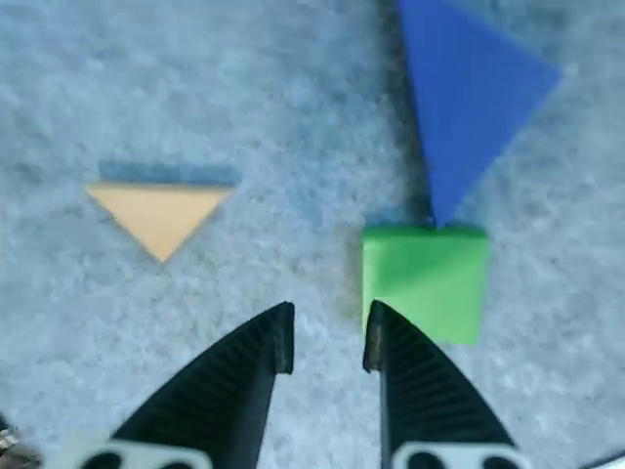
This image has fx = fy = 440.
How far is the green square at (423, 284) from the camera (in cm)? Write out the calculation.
True size ~ 3.5 cm
Endpoints: (363, 283), (485, 286)
Size in pixels = sqrt((485 - 363)**2 + (286 - 283)**2) = 122 px
Depth = focal length * true size / size in pixels = 440 * 3.5 / 122 = 12.6 cm
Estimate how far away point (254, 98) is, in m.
0.126
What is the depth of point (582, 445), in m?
0.153
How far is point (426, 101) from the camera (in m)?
0.114
